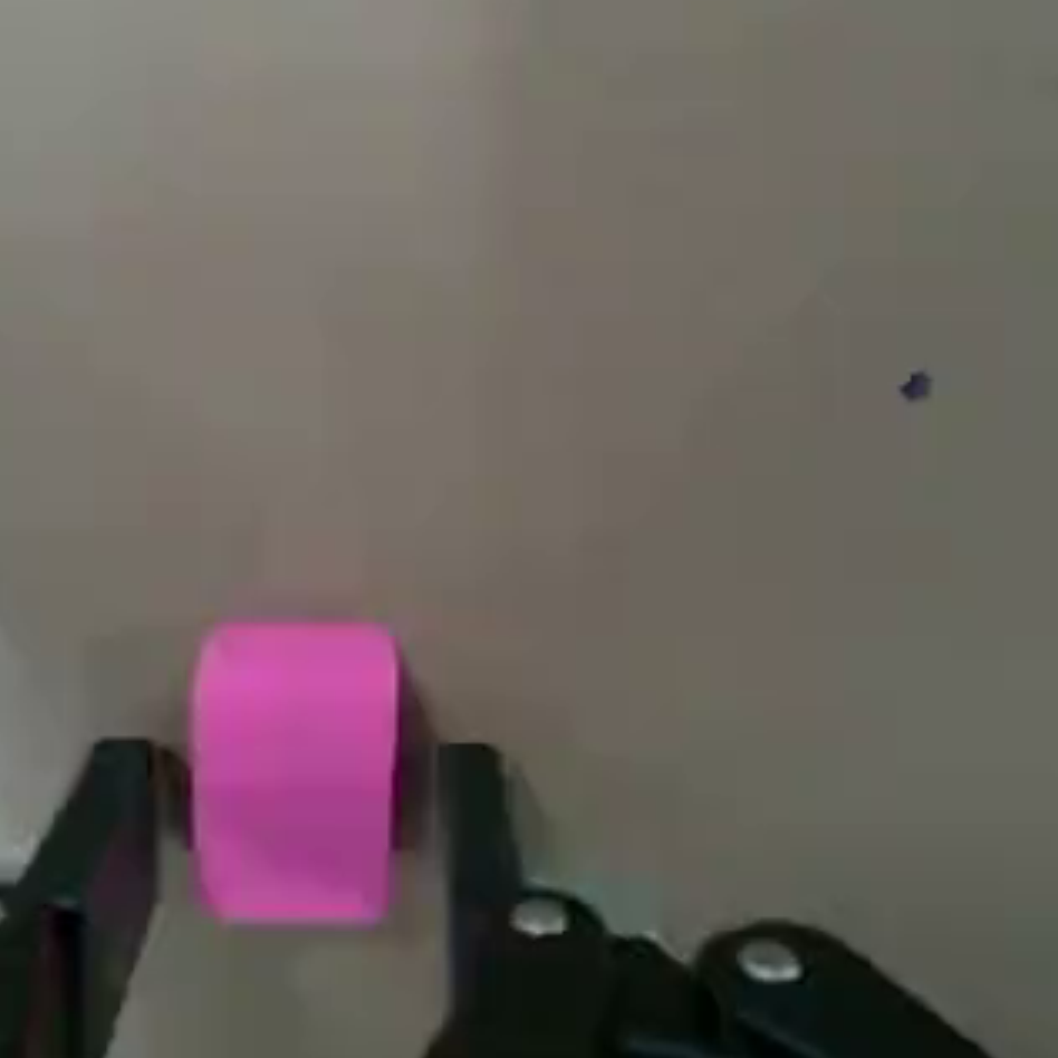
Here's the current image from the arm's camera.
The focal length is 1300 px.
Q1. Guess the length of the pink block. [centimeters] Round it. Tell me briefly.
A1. My estimate is 3 cm.

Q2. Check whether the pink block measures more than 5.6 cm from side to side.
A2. No.

